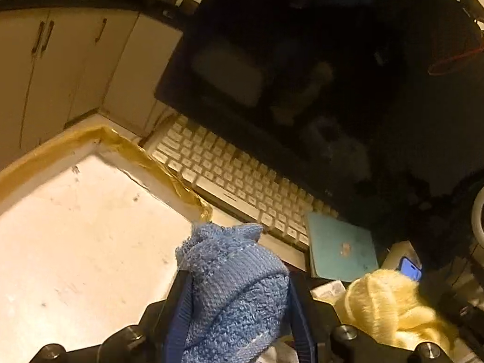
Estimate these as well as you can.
Question: I'm trying to figure out if the blue towel at (239, 282) or the dark monitor at (324, 53) is closer to the camera. Which?
Answer: the blue towel

Question: length the white keyboard at (218, 171) please
Answer: 27.7 cm

Question: Could you estimate how far the white keyboard at (218, 171) is from the camera?
Answer: 42.9 cm

